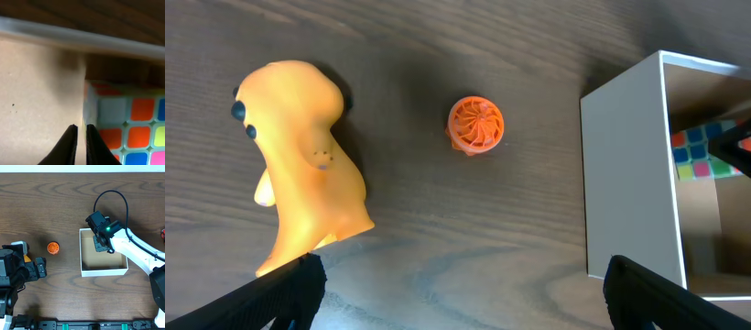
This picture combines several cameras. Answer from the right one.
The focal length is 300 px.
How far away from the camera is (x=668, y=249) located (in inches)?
8.26

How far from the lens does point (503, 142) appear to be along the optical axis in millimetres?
298

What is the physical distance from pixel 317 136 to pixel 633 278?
0.622 feet

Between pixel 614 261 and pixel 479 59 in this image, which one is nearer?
pixel 614 261

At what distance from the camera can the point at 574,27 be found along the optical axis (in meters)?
0.347

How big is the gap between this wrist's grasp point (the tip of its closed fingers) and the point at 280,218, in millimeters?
149

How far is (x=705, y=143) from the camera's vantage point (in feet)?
0.978

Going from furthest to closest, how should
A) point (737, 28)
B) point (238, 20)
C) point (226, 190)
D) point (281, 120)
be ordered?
1. point (737, 28)
2. point (238, 20)
3. point (226, 190)
4. point (281, 120)

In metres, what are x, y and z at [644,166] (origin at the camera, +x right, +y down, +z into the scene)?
(0.146, 0.001, 0.235)

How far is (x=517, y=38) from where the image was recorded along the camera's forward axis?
12.75 inches

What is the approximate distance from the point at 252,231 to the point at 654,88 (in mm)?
334

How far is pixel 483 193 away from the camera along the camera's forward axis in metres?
0.283

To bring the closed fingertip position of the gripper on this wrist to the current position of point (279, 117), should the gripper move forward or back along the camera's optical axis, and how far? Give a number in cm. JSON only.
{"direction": "forward", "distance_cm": 9.8}

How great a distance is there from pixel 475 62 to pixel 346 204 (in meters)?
0.194

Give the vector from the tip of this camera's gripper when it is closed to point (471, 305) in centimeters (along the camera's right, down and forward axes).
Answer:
(1.0, 8.9, 16.6)

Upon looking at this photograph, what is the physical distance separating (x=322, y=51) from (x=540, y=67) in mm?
221

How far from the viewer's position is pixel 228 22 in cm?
25.3

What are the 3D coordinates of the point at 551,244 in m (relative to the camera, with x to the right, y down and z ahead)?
(0.089, 0.077, 0.291)

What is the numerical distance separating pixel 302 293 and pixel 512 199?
0.223 m

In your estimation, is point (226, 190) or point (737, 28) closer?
point (226, 190)

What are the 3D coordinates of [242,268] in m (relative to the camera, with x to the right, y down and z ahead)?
(-0.166, 0.078, 0.223)

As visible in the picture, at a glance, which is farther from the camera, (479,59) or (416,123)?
(479,59)

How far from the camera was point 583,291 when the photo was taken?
29.0 centimetres

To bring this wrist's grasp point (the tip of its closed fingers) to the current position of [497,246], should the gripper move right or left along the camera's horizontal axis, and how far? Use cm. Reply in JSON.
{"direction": "right", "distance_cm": 3.5}

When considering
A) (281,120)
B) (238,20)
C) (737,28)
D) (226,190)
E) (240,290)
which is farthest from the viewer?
(737,28)

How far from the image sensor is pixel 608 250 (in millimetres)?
269

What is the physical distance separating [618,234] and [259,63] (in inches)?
13.63
